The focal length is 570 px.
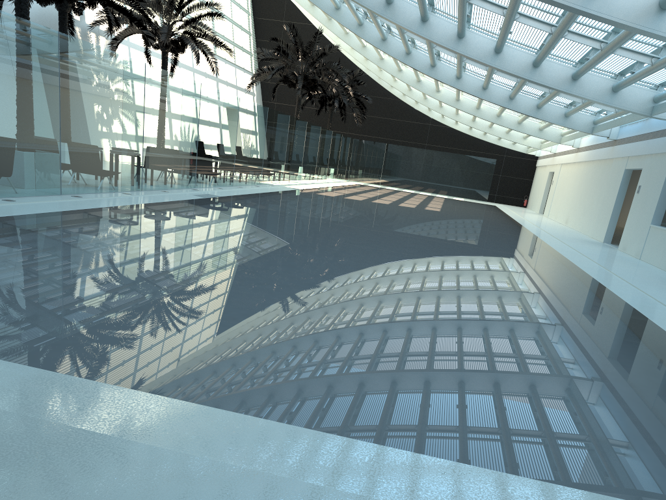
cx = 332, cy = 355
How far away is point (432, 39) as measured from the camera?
13.7m

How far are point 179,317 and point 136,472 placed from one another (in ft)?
7.89

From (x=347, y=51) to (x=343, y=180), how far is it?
25.4 ft

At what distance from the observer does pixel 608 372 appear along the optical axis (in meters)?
4.86

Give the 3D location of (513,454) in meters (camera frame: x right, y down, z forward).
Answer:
(0.99, 0.54, 3.13)

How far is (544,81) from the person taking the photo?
44.2 ft

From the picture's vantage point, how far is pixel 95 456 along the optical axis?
2438mm

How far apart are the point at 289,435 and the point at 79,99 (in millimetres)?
9882

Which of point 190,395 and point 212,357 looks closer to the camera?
point 190,395

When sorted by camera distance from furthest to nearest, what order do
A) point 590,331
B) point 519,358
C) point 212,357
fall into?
point 590,331
point 519,358
point 212,357

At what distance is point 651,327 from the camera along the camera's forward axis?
687cm

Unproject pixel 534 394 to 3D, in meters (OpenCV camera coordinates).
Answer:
(1.45, 0.28, 4.08)

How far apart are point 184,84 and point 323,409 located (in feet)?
43.0

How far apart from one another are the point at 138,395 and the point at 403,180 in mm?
36479

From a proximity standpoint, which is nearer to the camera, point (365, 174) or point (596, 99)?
point (596, 99)

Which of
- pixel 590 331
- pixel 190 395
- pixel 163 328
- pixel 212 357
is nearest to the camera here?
pixel 190 395

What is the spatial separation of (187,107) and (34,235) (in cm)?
883

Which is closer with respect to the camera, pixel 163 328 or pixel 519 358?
pixel 163 328

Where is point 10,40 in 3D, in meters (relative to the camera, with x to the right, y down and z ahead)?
(-4.82, -4.72, 8.48)

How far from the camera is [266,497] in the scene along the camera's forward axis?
2327 millimetres

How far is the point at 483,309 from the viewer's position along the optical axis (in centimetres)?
650

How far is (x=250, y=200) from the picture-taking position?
49.7 feet

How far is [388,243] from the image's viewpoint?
10.8m
